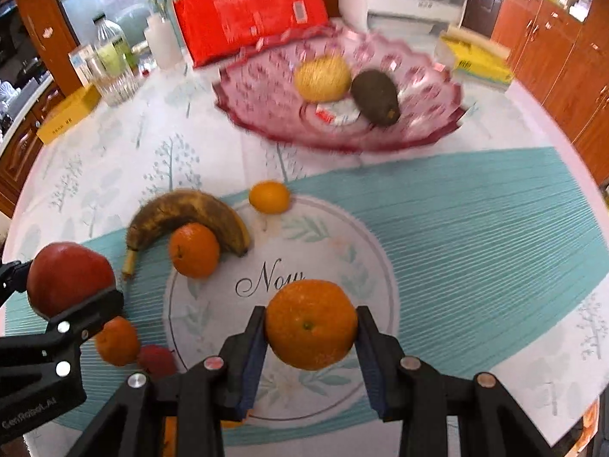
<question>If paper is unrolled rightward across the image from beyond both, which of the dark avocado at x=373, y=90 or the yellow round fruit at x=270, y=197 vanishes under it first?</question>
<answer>The yellow round fruit.</answer>
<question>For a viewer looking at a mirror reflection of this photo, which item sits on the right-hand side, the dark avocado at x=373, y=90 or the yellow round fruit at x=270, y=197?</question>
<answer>The yellow round fruit.</answer>
